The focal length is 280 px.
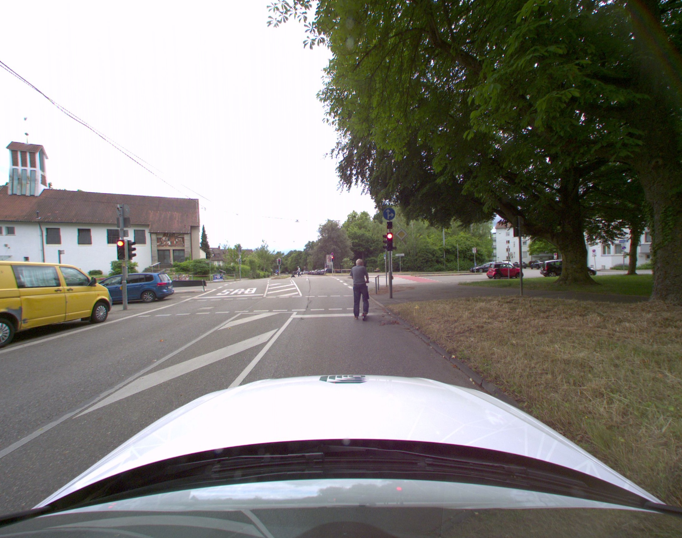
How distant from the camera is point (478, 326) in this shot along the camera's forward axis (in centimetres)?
555

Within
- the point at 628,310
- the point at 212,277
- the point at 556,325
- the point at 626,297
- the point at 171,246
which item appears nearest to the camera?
the point at 556,325

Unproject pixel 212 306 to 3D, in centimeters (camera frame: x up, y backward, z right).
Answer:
(-164, -1224, -563)

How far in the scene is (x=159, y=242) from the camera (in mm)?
42562

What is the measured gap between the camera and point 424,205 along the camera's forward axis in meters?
13.6

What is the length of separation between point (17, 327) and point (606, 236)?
26.0m

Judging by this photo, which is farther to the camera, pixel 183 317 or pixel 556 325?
pixel 183 317

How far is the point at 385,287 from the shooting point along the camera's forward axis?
64.8 ft

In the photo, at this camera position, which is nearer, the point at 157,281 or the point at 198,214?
the point at 157,281

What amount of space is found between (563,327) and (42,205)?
5870cm

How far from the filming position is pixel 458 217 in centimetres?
1960

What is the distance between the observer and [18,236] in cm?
3669

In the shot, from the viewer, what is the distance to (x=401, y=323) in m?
7.41

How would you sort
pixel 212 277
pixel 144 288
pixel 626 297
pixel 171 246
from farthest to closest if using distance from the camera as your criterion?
pixel 171 246
pixel 212 277
pixel 144 288
pixel 626 297

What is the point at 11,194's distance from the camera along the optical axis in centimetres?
3922

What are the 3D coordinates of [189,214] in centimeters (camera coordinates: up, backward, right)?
(903, -4734, -2570)

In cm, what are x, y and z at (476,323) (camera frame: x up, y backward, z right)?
(-108, -569, 274)

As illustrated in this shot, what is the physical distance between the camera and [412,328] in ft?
22.7

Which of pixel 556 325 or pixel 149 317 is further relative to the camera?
pixel 149 317

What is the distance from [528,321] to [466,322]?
112 centimetres

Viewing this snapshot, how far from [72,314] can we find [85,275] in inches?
52.6

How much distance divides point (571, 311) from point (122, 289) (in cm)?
1848

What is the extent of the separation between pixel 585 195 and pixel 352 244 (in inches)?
1938
